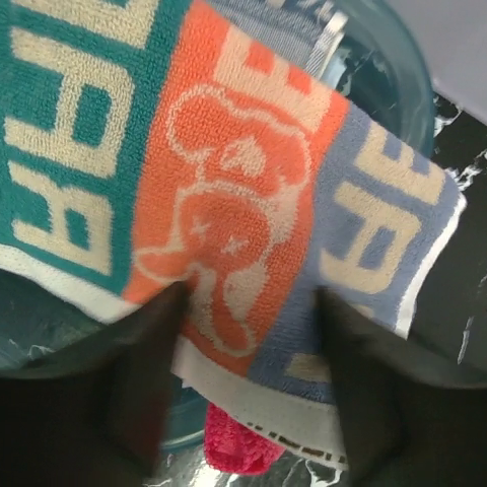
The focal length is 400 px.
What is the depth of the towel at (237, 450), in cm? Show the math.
Physical size ≈ 2.9 cm
Endpoints: (205, 430), (267, 469)
Apparent size = √((267 − 205)² + (469 − 430)²) = 73 px
Depth = focal length × physical size ÷ apparent size = 400 × 2.9 ÷ 73 = 15.9 cm
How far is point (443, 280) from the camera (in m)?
0.264
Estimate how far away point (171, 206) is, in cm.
12.9
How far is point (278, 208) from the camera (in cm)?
12.4
